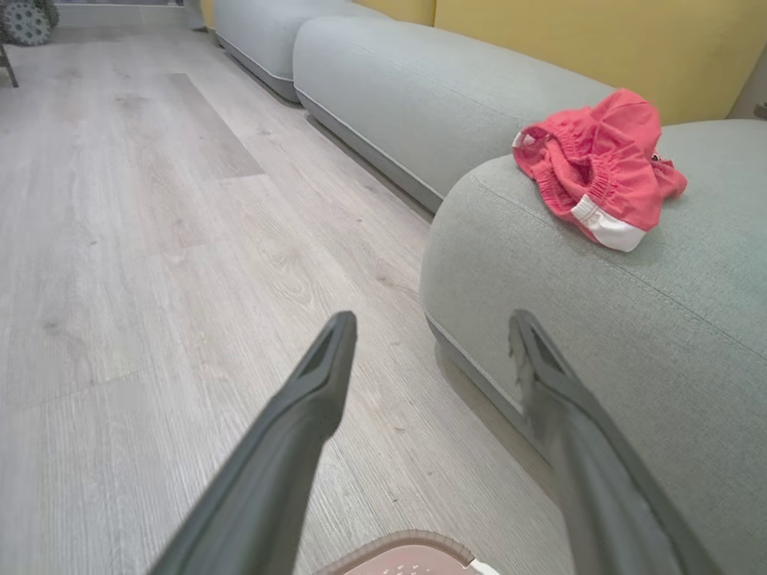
Q: please estimate depth for the fabric at <590, 158>
Tell me briefly.
A: Looks like 16.2 inches.
Q: would the fabric at <590, 158> be more than 8 inches across
(Y/N)
A: N
